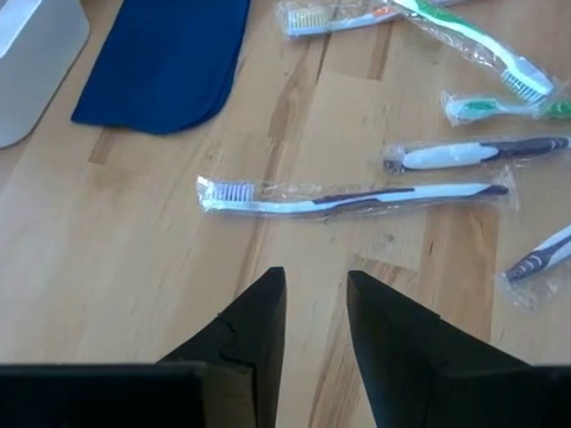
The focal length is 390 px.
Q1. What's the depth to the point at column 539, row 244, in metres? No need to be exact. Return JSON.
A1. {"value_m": 0.23}

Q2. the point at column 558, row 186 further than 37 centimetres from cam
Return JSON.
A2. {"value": false}

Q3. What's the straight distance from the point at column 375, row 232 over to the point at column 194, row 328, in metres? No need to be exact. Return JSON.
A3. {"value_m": 0.12}

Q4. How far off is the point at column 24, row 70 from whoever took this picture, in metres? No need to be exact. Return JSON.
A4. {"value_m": 0.23}

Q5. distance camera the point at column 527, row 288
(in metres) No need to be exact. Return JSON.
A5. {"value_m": 0.22}

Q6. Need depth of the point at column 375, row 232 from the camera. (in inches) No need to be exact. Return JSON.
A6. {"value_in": 9}

